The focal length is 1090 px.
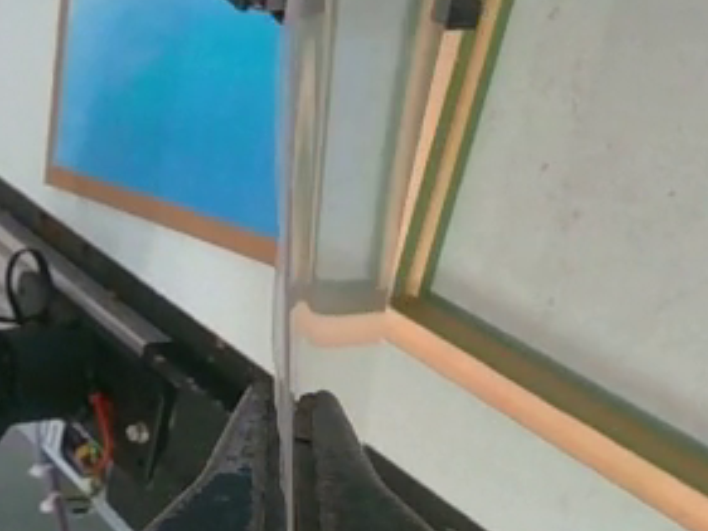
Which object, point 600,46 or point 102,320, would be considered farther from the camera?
point 102,320

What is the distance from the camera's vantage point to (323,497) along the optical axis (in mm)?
100

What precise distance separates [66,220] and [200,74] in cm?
18.6

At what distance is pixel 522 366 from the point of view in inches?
18.13

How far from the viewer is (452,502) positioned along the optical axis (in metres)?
0.494

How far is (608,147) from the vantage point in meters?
0.432

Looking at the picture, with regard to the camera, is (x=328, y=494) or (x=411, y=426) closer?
(x=328, y=494)

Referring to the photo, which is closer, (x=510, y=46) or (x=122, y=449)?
(x=510, y=46)

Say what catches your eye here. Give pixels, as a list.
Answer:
- clear pane (311, 177)

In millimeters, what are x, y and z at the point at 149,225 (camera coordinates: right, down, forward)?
(-127, -25, 666)

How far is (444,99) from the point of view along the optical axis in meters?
0.480

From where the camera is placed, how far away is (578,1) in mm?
441

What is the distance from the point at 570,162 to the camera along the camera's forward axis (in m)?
0.445

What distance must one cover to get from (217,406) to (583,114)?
11.00 inches

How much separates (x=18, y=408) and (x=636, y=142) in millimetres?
421

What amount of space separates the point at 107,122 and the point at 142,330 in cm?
13.8

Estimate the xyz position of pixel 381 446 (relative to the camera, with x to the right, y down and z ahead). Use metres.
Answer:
(0.013, 0.088, 0.526)

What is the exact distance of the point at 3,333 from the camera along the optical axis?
26.46 inches
